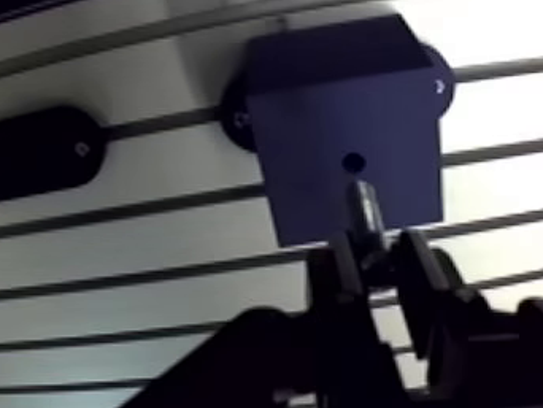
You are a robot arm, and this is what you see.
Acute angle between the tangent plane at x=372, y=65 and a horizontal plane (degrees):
88
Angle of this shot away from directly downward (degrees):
34
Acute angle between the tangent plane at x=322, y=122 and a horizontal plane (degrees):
1
